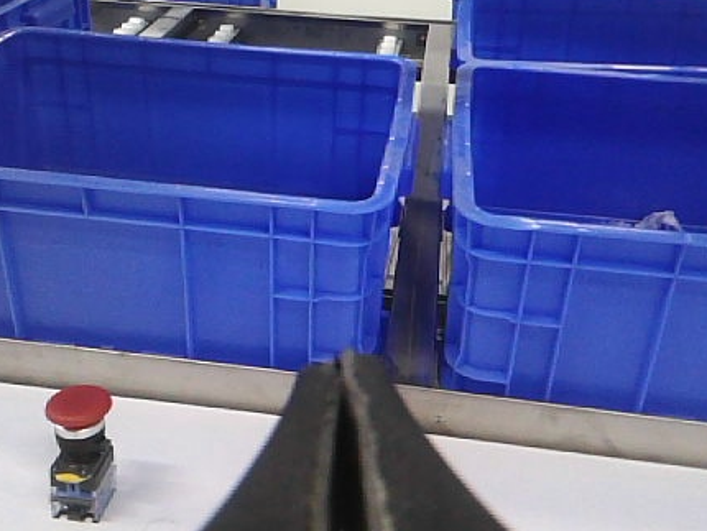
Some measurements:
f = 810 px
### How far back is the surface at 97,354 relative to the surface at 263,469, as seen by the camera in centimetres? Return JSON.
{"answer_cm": 53.6}

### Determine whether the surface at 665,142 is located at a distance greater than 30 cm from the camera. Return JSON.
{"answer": true}

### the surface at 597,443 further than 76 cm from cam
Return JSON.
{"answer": false}

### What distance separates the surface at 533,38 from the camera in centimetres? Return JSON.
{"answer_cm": 106.3}

